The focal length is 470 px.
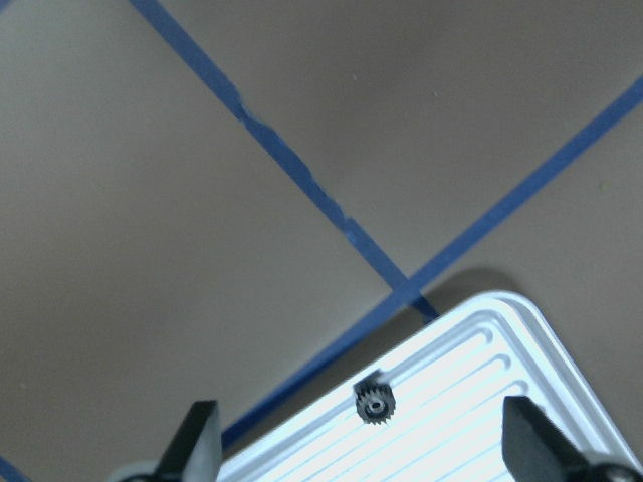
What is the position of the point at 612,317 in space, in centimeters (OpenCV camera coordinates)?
(16.1, 4.3, 26.0)

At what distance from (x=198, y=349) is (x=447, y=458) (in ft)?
0.517

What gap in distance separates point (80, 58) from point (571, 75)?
24.0cm

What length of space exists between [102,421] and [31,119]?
166mm

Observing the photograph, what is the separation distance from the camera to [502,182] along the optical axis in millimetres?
242

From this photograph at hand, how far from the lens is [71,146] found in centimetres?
23.1

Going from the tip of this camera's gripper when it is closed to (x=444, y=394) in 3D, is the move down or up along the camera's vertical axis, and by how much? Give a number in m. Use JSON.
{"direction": "down", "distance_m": 0.029}

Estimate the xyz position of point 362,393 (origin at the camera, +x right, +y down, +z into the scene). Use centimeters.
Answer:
(2.1, 8.2, 25.3)

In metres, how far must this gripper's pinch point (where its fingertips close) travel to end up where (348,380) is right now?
0.097

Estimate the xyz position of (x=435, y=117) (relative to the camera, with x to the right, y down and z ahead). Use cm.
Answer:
(5.6, -6.2, 23.4)

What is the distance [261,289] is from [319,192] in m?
0.061

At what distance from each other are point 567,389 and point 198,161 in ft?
0.786

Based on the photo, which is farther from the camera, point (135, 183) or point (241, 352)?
point (241, 352)

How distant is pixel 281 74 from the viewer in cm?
22.7

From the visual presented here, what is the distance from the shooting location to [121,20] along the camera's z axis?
0.721 ft

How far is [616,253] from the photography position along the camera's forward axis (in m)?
0.252

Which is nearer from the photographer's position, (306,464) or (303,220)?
(303,220)

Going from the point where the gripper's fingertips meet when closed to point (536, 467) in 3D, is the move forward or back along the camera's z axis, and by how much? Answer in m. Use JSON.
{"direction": "back", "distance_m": 0.037}

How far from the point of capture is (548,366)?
0.263m

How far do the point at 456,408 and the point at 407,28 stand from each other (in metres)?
0.205

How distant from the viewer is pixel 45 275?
0.244 meters

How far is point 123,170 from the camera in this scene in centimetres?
23.4

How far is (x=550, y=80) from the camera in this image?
0.762ft

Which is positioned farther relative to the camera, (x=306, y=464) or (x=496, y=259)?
(x=306, y=464)

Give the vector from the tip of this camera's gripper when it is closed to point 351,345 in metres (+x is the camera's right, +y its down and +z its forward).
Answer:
(0.003, 0.000, 0.098)
